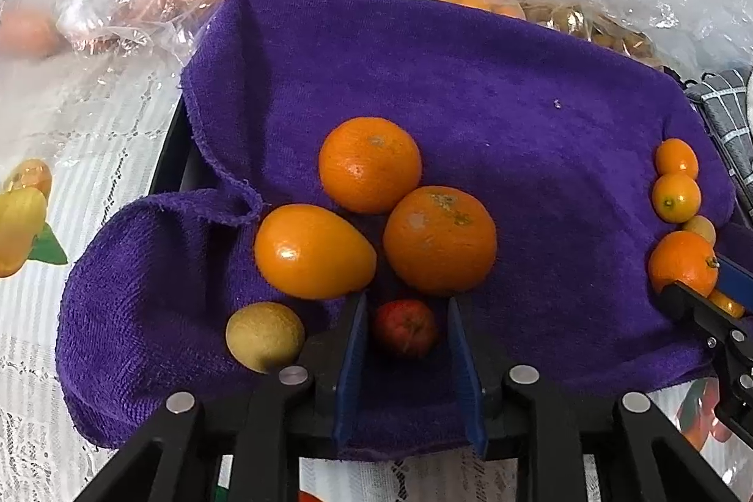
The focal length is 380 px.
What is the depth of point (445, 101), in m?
0.197
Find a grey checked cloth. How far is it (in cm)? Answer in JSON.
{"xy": [720, 94], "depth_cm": 25.9}
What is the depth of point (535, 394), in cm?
6.6
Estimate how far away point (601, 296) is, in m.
0.161
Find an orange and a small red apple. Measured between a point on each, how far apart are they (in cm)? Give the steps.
Orange: pixel (370, 166), depth ≈ 13.4 cm
Small red apple: pixel (404, 326), depth ≈ 11.6 cm
Gap in the image plane ≈ 5.4 cm
Depth gap = 13.4 - 11.6 = 1.8 cm
Total distance = √(gap in the image plane² + depth gap²) = √(5.4² + 1.8²) = 5.7 cm
